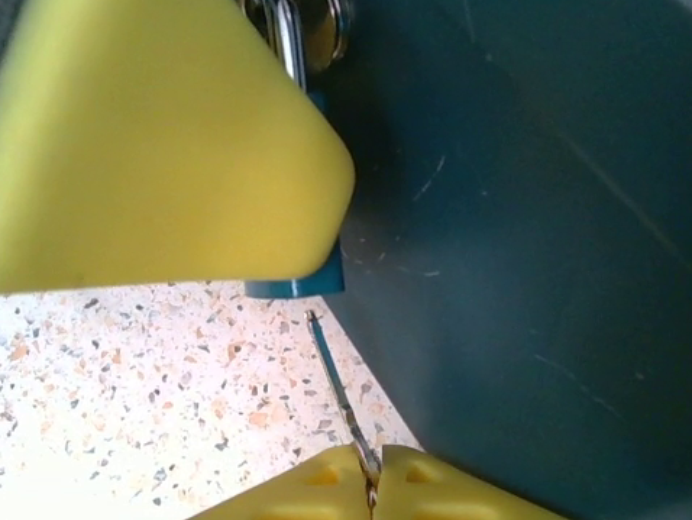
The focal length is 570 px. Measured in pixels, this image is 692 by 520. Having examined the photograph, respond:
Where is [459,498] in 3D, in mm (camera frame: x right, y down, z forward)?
(15, 31, 72)

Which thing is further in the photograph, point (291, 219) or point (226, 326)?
point (226, 326)

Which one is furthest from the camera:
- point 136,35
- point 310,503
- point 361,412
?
point 361,412

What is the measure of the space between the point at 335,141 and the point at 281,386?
0.330 ft

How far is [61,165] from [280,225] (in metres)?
0.024

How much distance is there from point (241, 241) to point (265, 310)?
10.3 centimetres

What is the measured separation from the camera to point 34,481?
0.152m

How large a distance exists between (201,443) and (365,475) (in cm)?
8.3

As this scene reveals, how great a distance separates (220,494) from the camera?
0.145 metres

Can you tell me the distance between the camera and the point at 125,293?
0.169 m

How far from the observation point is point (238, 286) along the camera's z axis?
0.166 meters

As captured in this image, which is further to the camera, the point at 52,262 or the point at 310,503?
the point at 310,503

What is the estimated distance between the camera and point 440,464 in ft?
0.272

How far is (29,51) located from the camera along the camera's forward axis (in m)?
0.042

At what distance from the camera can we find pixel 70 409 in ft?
0.518

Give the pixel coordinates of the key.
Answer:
(335, 380)

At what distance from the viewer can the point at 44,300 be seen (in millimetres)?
172

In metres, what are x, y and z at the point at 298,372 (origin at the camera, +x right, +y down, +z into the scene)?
(-0.013, 0.031, 0.154)
